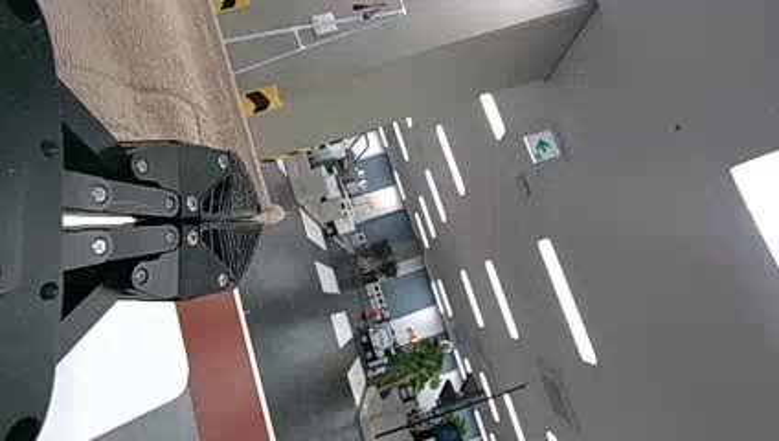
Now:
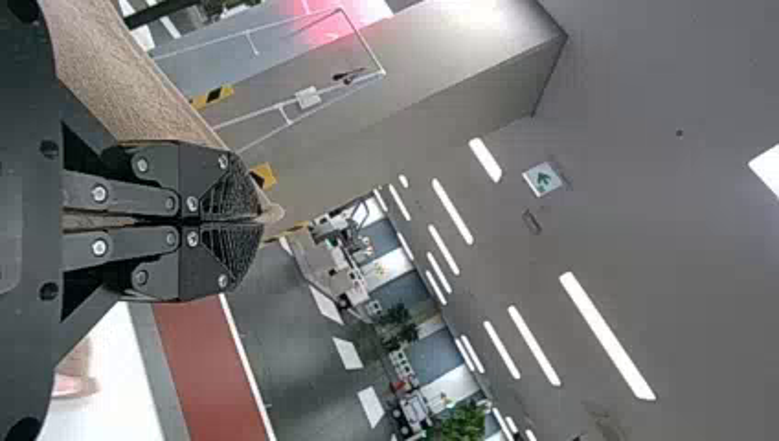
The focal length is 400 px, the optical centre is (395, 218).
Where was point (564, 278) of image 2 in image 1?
[543, 243]
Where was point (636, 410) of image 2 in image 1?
[580, 371]
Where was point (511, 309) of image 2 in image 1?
[488, 263]
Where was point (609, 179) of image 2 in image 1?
[604, 159]
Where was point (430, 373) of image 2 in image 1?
[402, 309]
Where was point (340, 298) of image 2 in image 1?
[328, 225]
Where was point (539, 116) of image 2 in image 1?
[553, 82]
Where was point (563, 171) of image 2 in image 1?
[563, 143]
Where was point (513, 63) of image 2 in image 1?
[537, 25]
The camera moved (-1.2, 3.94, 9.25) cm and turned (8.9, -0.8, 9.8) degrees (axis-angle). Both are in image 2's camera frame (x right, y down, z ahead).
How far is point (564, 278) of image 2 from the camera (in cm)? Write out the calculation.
In image 1: (543, 243)
Lens distortion: small
Corrected for the turn = (543, 243) rotated by (-8.9, 0.8, -9.8) degrees = (559, 280)
Disparity in x = 559 - 564 = -5 px, too small to triangulate
Depth by eye ≈ 383.2 cm
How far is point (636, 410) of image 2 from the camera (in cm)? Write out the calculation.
In image 1: (580, 371)
Lens distortion: small
Corrected for the turn = (580, 371) rotated by (-8.9, 0.8, -9.8) degrees = (631, 410)
Disparity in x = 631 - 636 = -5 px, too small to triangulate
Depth by eye ≈ 379.6 cm
